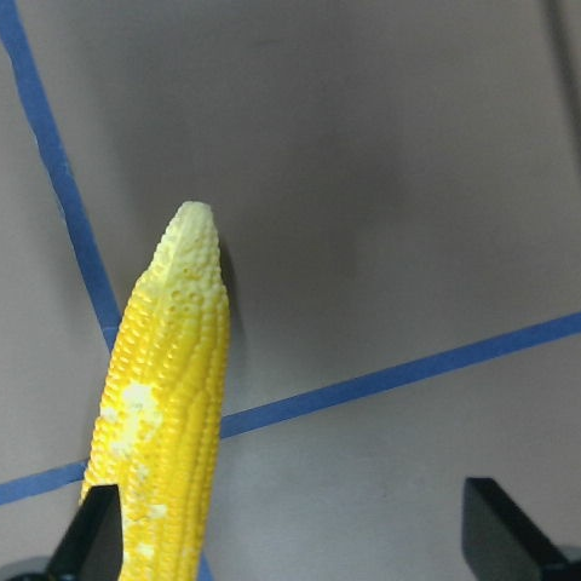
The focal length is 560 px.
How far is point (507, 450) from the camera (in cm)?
26.8
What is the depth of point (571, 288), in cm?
25.5
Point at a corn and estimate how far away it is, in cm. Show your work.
Location: (156, 435)
Edge pixels: (105, 383), (220, 400)
Apparent size = √((220 - 105)² + (400 - 383)²) = 116 px
Real size ≈ 4.5 cm
Distance from the camera = focal length × real size / apparent size = 560 × 4.5 / 116 = 21.7 cm
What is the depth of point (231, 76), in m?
0.230
